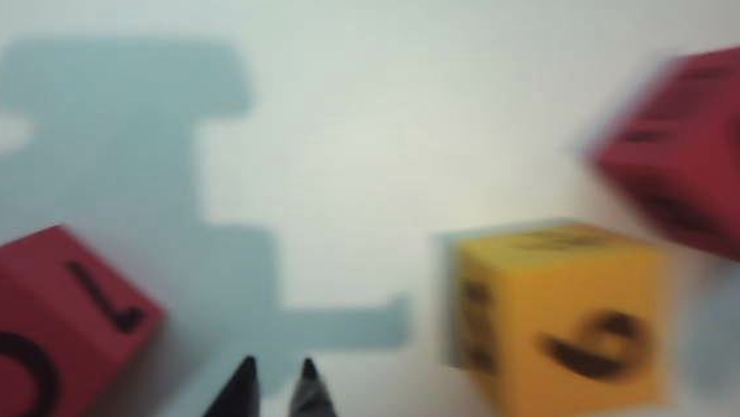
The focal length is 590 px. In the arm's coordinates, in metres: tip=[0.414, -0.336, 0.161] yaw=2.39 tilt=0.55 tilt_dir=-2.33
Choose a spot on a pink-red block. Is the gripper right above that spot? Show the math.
Pink-red block: at (26, 346)
Where the gripper would land: (306, 262)
Error right in the image ≈ -0.074 m
Error up in the image ≈ -0.017 m
Image right, in the arm's axes = (cos(yaw), sin(yaw)) = (cos(2.39), sin(2.39)) = (-0.731, 0.683)
Image up, in the arm's axes = (-sin(yaw), cos(yaw)) = (-0.683, -0.731)
Move = error right × image right + error up × image up = -0.074 × (-0.731, 0.683) + (-0.017) × (-0.683, -0.731) = (0.066, -0.038) m
New position = tip + move = (0.414, -0.336) + (0.066, -0.038) = (0.480, -0.374) m
Length of the move = √(0.066² + (-0.038)²) = 0.076 m
Lined up (within 0.02 m)? 0.076 ≥ 0.02, so no
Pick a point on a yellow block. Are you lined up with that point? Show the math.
Yellow block: at (566, 315)
Where the gripper would land: (306, 262)
Error right in the image ≈ 0.076 m
Error up in the image ≈ -0.005 m
Image right, in the arm's axes = (cos(yaw), sin(yaw)) = (cos(2.39), sin(2.39)) = (-0.731, 0.683)
Image up, in the arm's axes = (-sin(yaw), cos(yaw)) = (-0.683, -0.731)
Move = error right × image right + error up × image up = 0.076 × (-0.731, 0.683) + (-0.005) × (-0.683, -0.731) = (-0.052, 0.056) m
New position = tip + move = (0.414, -0.336) + (-0.052, 0.056) = (0.362, -0.280) m
Length of the move = √((-0.052)² + 0.056²) = 0.076 m
Lined up (within 0.02 m)? 0.076 ≥ 0.02, so no
